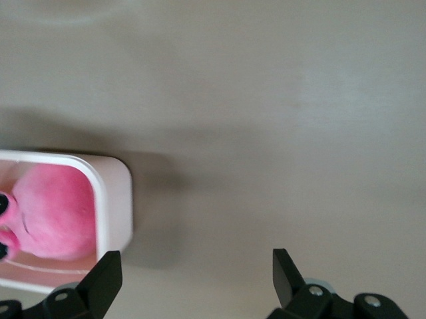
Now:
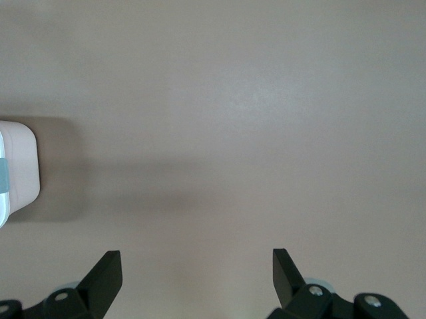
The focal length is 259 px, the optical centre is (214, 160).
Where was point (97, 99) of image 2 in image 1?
[204, 132]
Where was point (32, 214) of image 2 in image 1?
[124, 257]
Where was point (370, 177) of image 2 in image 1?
out of view
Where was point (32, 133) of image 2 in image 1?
[128, 170]
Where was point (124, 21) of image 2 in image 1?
[245, 35]
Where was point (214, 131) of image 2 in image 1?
[355, 181]
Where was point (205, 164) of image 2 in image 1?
[337, 221]
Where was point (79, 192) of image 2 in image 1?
[176, 238]
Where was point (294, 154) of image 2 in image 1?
out of view
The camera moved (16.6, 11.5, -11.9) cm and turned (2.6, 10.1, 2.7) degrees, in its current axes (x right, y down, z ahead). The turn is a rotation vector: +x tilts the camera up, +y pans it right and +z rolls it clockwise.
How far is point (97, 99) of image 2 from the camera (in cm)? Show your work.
Match in image 1: (204, 132)
Lens distortion: small
Without the rotation = (204, 132) rotated by (-2.6, -10.1, -2.7) degrees = (157, 145)
Shift in x = 157 - 97 = 60 px
Pixels from centre = 157 - 214 = -57 px
Depth = (focal length * move right - pixels from centre * move ahead) / shift = (259 * 16.6 - (-57) * (-11.9)) / 60 = (4299.4 - 678.3) / 60 = 3621.1 / 60 = 60.4 cm
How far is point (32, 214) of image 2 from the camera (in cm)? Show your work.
Match in image 1: (124, 257)
Lens distortion: small
Without the rotation = (124, 257) rotated by (-2.6, -10.1, -2.7) degrees = (72, 285)
Shift in y = 285 - 214 = 71 px
Pixels from centre = 285 - 160 = 125 px
Depth = (focal length * move down - pixels from centre * move ahead) / shift = (259 * 11.5 - 125 * (-11.9)) / 71 = (2978.5 - (-1487.5)) / 71 = 4466 / 71 = 62.9 cm
